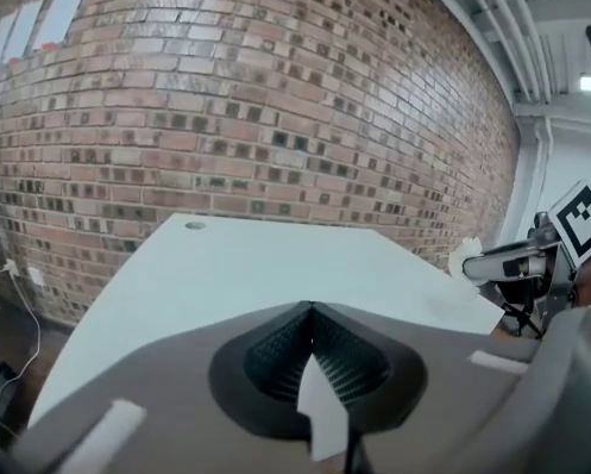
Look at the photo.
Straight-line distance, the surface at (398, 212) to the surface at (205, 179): 886 mm.
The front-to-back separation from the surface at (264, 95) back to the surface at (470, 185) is 535 mm.
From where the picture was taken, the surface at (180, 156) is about 472 mm away.
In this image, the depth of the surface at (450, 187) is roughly 911 mm.
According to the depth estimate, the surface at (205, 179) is 525 mm from the camera.
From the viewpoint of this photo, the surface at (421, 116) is 645 mm away.
